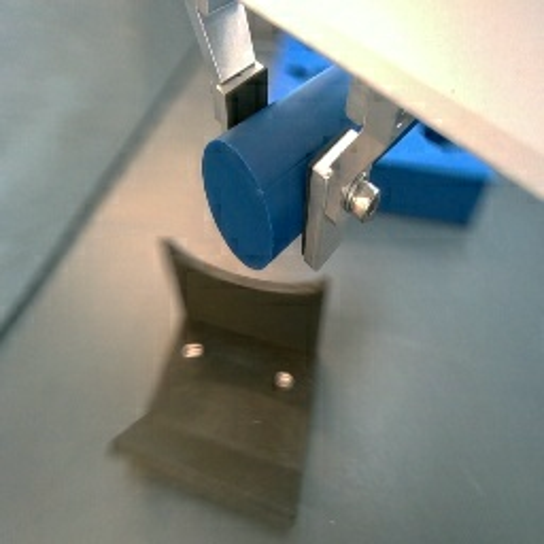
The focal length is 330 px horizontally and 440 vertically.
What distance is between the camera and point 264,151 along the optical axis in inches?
4.56

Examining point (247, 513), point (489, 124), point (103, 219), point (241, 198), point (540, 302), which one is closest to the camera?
point (489, 124)

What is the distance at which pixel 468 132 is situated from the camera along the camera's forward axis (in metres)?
0.065

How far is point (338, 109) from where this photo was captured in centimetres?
13.0

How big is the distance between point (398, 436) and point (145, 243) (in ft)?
0.879

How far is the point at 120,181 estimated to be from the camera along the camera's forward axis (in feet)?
1.287

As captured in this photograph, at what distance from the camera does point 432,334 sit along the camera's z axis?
0.920 ft

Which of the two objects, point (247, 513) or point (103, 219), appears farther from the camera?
point (103, 219)

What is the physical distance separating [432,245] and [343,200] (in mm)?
261

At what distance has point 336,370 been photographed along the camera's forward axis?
0.267 m

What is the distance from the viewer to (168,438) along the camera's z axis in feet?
0.740

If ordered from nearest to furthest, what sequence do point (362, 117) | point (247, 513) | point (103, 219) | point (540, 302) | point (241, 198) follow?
point (362, 117) < point (241, 198) < point (247, 513) < point (540, 302) < point (103, 219)

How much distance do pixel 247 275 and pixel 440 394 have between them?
17.9 cm

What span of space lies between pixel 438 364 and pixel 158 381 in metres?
0.225

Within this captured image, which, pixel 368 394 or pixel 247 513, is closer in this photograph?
pixel 247 513

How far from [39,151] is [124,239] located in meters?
0.111

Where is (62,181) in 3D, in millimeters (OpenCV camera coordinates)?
(-217, -72, 351)

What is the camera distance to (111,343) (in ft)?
0.936

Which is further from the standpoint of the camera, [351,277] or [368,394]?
[351,277]

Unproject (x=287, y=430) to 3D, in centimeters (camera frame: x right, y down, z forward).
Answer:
(1.6, 8.5, 23.8)

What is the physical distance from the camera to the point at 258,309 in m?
0.251

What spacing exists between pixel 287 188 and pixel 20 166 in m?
0.333

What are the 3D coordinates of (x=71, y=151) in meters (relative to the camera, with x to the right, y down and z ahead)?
(-0.216, -0.100, 0.365)
